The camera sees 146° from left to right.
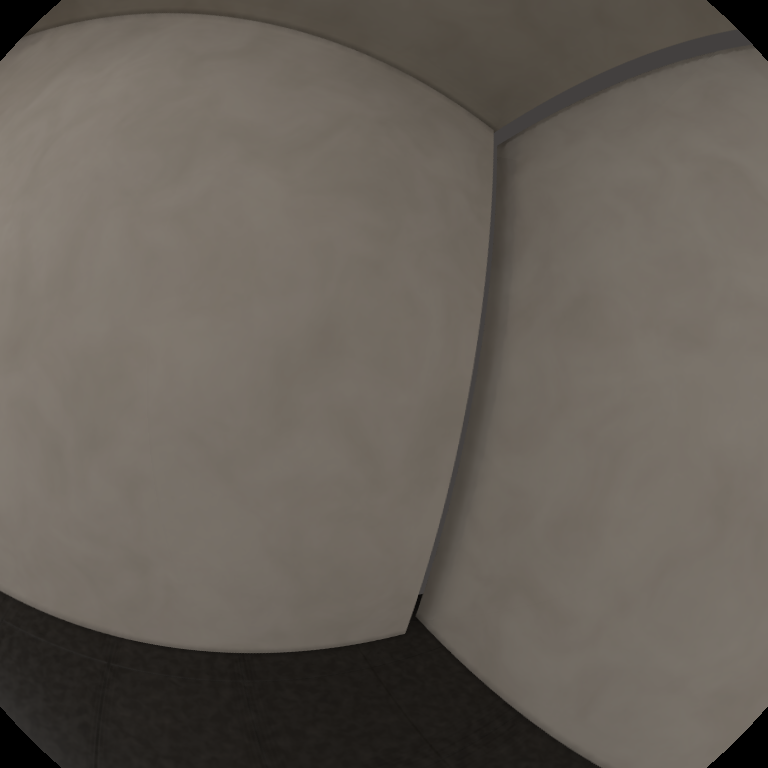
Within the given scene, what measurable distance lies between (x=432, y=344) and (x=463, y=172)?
0.984 meters

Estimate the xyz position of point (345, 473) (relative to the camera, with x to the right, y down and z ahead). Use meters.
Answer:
(-0.143, 0.333, 1.087)

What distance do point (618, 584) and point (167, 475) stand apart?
5.123ft

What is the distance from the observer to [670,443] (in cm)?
63.5

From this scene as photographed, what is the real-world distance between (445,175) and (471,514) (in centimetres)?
168.5

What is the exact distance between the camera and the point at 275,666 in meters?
0.864

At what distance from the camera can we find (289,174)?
35.81 inches

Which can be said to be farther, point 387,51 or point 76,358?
point 387,51

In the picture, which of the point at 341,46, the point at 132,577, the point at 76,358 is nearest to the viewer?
the point at 76,358

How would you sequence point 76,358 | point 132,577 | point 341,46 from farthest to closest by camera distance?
1. point 341,46
2. point 132,577
3. point 76,358

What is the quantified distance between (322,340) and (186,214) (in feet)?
2.226

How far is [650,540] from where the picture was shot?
1.978 ft

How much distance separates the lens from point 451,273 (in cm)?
126.7

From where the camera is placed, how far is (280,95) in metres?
0.832

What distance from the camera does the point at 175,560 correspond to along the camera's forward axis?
786 mm

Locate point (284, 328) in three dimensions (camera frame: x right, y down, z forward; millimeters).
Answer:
(-331, -185, 958)

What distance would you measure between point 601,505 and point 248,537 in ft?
4.143

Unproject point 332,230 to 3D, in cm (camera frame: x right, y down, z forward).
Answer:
(-19.0, -56.8, 100.8)

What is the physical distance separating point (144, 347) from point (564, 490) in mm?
1548

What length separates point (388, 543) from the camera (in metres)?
1.193

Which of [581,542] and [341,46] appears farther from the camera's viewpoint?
[341,46]

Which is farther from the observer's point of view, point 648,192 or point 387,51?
point 387,51

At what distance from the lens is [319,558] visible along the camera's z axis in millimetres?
1050
